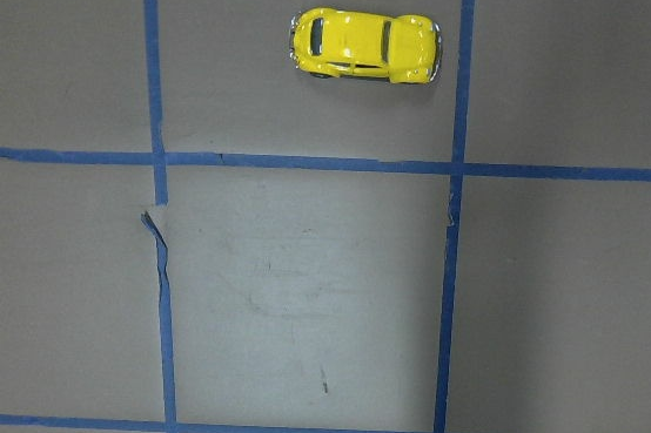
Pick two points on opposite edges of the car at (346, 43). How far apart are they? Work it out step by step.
True span ≈ 11.2 cm
Edges: (290, 39), (441, 51)
Span in pixels = √((441 - 290)² + (51 - 39)²) = 151 px
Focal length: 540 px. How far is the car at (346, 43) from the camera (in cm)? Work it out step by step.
Distance from the camera = focal length · true span / span in pixels = 540 · 11.2 / 151 = 40.1 cm
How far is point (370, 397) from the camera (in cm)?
49.0
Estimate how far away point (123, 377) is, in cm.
48.7
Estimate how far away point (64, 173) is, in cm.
44.3
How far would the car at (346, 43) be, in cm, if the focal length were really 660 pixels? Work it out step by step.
Distance from the camera = focal length · true span / span in pixels = 660 · 11.2 / 151 = 49.0 cm
